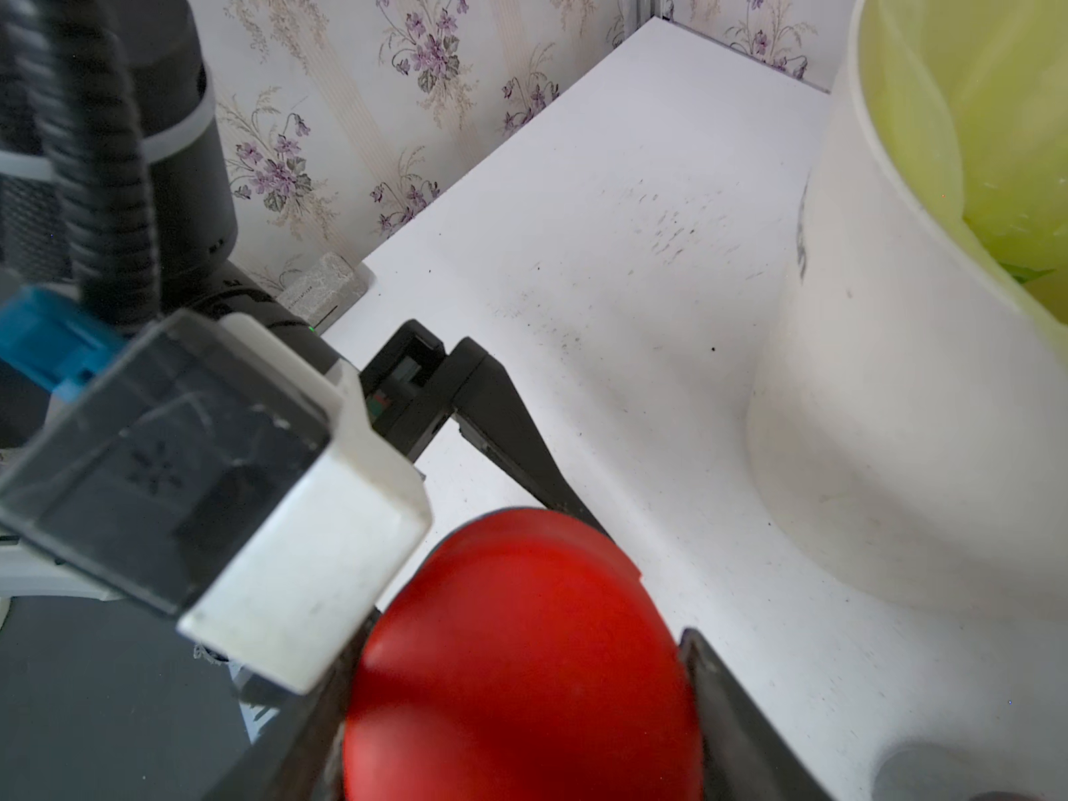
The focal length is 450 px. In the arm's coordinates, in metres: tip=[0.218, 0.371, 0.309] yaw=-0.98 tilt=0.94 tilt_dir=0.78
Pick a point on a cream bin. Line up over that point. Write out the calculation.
Cream bin: pixel (920, 416)
Where the gripper would land: (528, 654)
Error right in the image ≈ 0.115 m
Error up in the image ≈ 0.062 m
Image right, in the arm's axes = (cos(yaw), sin(yaw)) = (cos(-0.98), sin(-0.98)) = (0.557, -0.830)
Image up, in the arm's axes = (-sin(yaw), cos(yaw)) = (0.830, 0.557)
Move = error right × image right + error up × image up = 0.115 × (0.557, -0.830) + 0.062 × (0.830, 0.557) = (0.116, -0.061) m
New position = tip + move = (0.218, 0.371) + (0.116, -0.061) = (0.334, 0.310) m
Length of the move = √(0.116² + (-0.061)²) = 0.131 m
Already lined up (within 0.02 m)? 0.131 ≥ 0.02, so no
